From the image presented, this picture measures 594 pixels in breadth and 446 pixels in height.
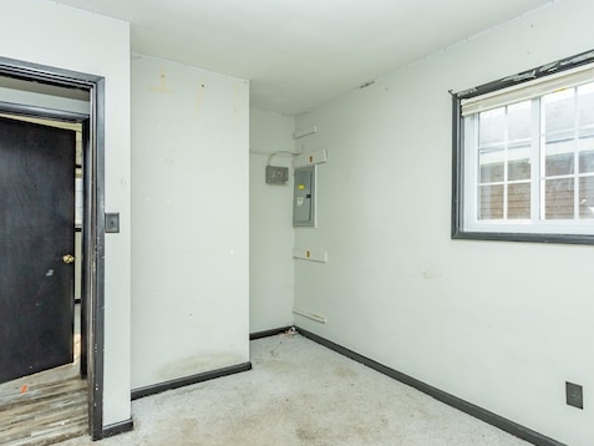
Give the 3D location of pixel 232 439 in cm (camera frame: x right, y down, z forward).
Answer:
(-38, 127, 217)

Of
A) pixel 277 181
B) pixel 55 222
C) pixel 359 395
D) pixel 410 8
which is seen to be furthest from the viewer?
pixel 277 181

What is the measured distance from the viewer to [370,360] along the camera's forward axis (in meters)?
3.19

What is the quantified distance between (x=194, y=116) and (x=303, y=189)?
4.97ft

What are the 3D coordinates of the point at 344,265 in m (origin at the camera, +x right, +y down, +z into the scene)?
(0.47, 0.42, 3.54)

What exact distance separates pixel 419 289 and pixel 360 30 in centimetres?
189

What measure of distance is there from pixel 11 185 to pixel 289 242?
2555 millimetres

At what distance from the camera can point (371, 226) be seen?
3.22 metres

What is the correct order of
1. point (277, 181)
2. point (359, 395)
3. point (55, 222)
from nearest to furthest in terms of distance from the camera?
point (359, 395), point (55, 222), point (277, 181)

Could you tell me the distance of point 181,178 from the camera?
2.90 meters

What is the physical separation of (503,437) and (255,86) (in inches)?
127

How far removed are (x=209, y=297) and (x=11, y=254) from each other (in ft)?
5.12

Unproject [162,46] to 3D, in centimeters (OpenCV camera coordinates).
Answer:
(-95, -125, 261)

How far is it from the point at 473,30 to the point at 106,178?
2.48 meters

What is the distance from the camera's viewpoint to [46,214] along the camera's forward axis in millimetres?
3123

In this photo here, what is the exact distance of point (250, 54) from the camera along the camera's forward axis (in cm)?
269

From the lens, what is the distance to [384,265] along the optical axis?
308 centimetres

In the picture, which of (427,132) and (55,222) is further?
(55,222)

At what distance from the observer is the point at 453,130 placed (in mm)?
2487

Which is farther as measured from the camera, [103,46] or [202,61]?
[202,61]

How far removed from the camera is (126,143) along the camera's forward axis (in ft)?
7.46

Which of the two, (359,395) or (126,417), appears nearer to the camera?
(126,417)

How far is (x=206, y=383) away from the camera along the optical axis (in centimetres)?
294
